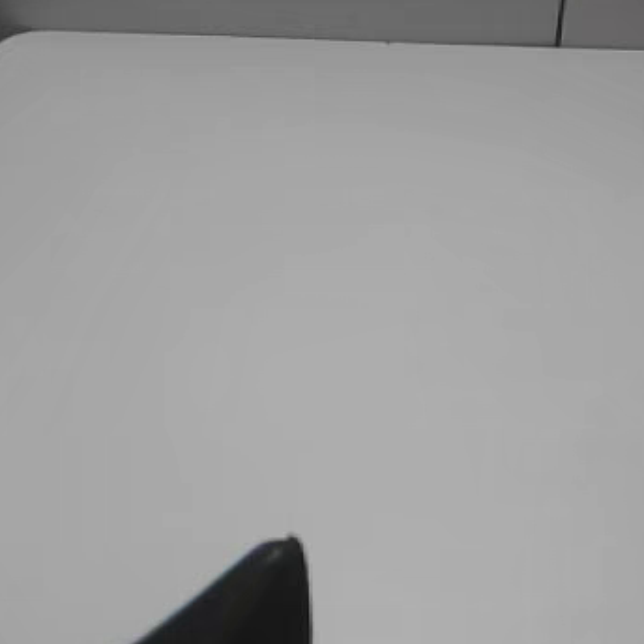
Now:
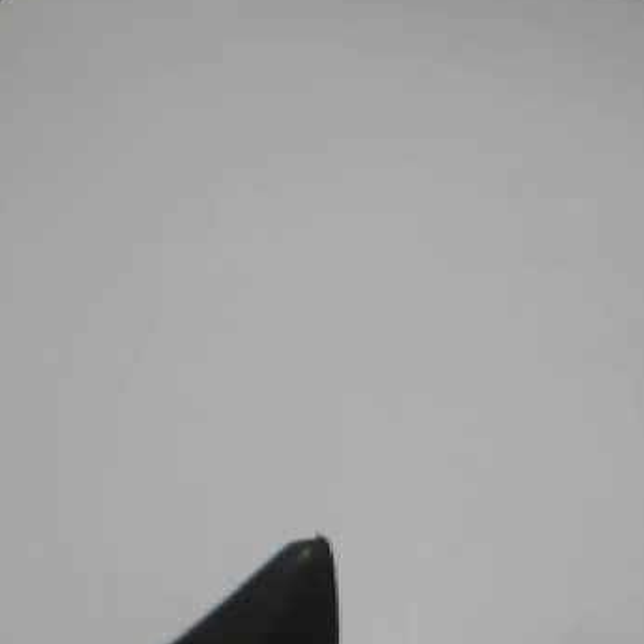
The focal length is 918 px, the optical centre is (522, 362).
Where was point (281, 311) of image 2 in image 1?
[263, 417]
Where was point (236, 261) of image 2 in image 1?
[217, 366]
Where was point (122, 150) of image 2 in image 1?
[100, 252]
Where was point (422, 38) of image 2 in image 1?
[389, 114]
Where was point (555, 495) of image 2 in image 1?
[533, 597]
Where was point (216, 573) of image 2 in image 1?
out of view
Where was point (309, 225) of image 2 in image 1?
[287, 323]
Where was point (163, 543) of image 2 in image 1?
out of view
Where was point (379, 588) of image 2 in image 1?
out of view
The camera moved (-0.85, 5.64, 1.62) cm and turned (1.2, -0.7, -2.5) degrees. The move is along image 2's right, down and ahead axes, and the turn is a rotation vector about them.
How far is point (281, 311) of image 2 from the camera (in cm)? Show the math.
Match in image 1: (263, 417)
Lens distortion: small
Without the rotation = (263, 417) rotated by (-1.2, 0.7, 2.5) degrees = (272, 425)
Shift in y = 425 − 311 = 114 px
Pixels from centre = 425 − 362 = 63 px
Depth = (focal length × move down − pixels from centre × move ahead) ÷ shift = (918 × 5.64 − 63 × 1.62) ÷ 114 = (5177.52 − 102.06) ÷ 114 = 5075.46 ÷ 114 = 44.5 cm
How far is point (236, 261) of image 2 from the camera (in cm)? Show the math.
Match in image 1: (217, 366)
Lens distortion: small
Without the rotation = (217, 366) rotated by (-1.2, 0.7, 2.5) degrees = (229, 372)
Shift in y = 372 − 261 = 111 px
Pixels from centre = 372 − 362 = 10 px
Depth = (focal length × move down − pixels from centre × move ahead) ÷ shift = (918 × 5.64 − 10 × 1.62) ÷ 111 = (5177.52 − 16.2) ÷ 111 = 5161.32 ÷ 111 = 46.5 cm
